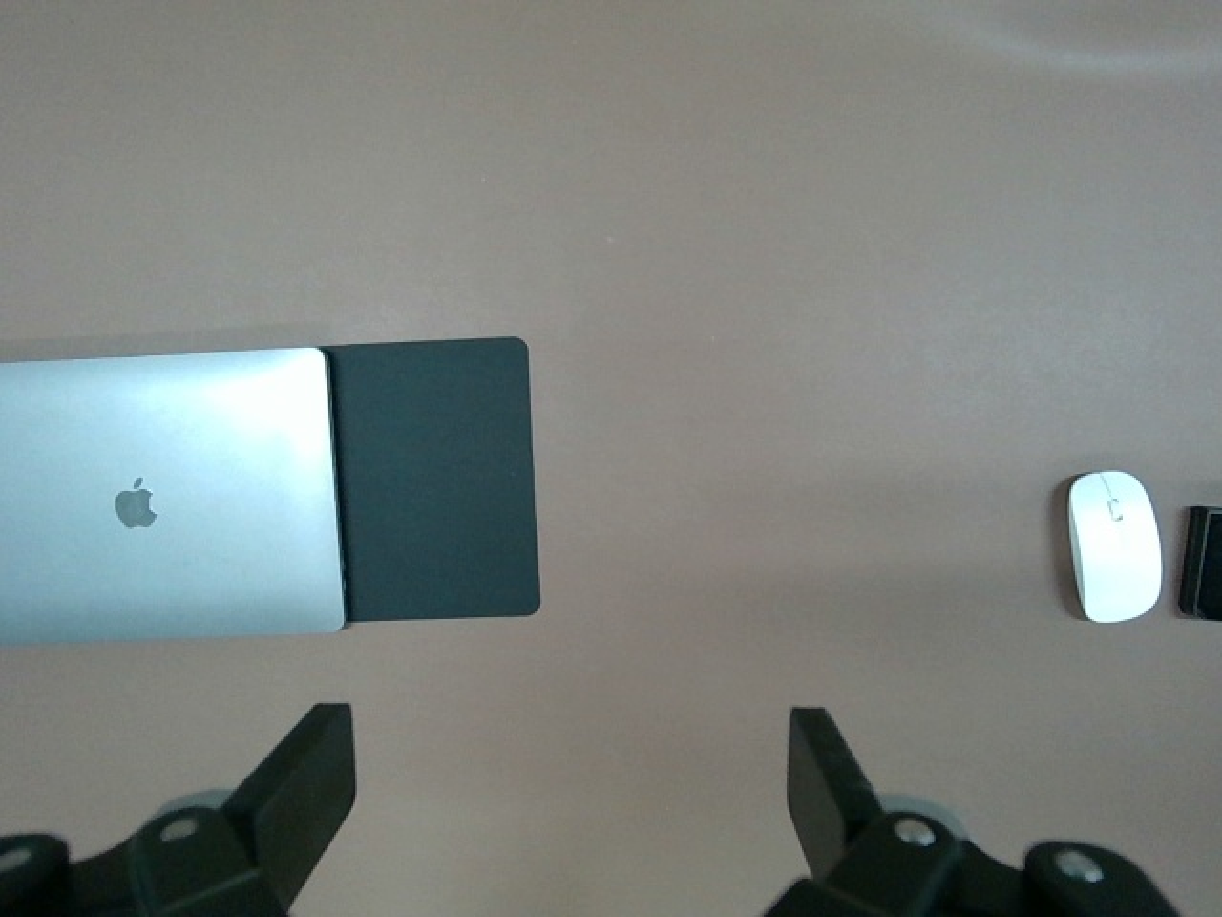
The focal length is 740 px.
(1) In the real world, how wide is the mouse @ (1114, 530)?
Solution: 6.2 cm
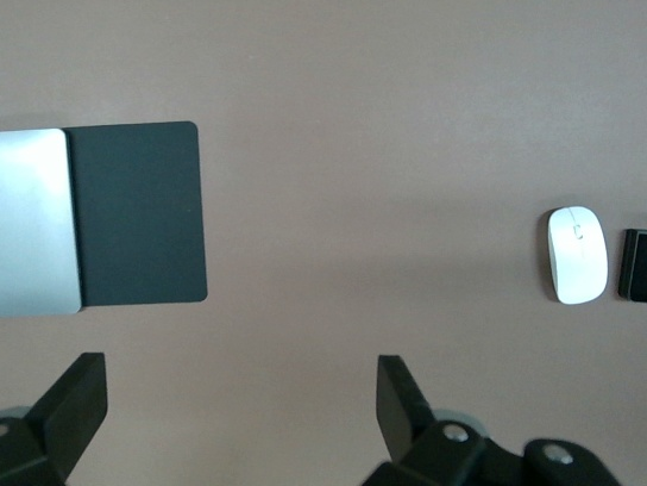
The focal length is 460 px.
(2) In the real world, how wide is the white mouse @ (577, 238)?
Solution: 6.1 cm
